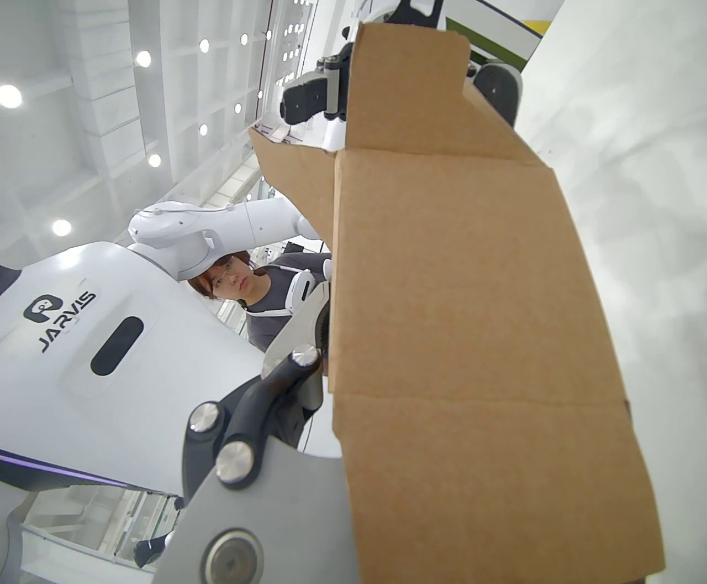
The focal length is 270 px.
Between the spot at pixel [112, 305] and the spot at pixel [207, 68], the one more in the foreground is the spot at pixel [112, 305].
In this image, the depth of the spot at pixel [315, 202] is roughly 11.9 centimeters.
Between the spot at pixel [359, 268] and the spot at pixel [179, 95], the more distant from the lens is the spot at pixel [179, 95].
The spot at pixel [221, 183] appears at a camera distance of 608.4 centimeters.
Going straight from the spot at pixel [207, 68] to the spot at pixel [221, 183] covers 224.6 centimeters.
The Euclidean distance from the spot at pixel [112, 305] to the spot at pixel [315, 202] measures 30.2 centimeters.
